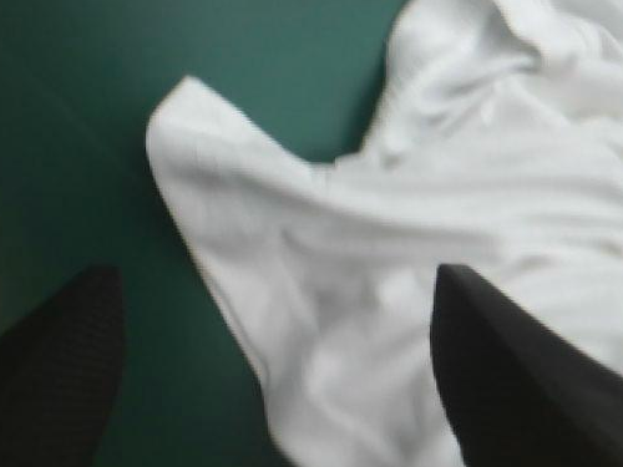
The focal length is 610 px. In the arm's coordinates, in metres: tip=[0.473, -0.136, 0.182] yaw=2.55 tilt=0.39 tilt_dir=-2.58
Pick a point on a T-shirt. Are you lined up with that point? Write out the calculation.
T-shirt: pixel (481, 189)
Where the gripper would land: (237, 234)
Gap right in the picture: about 0.090 m
Gap up in the picture: about 0.012 m
Picture right, in the arm's axes = (cos(yaw), sin(yaw)) = (cos(2.55), sin(2.55)) = (-0.830, 0.558)
Picture up, in the arm's axes = (-sin(yaw), cos(yaw)) = (-0.558, -0.830)
Move = gap right * picture right + gap up * picture up = 0.090 * (-0.830, 0.558) + 0.012 * (-0.558, -0.830) = (-0.081, 0.040) m
New position = tip + move = (0.473, -0.136) + (-0.081, 0.040) = (0.392, -0.096) m
Length of the move = sqrt((-0.081)^2 + 0.040^2) = 0.090 m
Lined up (within 0.02 m)? 0.090 >= 0.02, so no
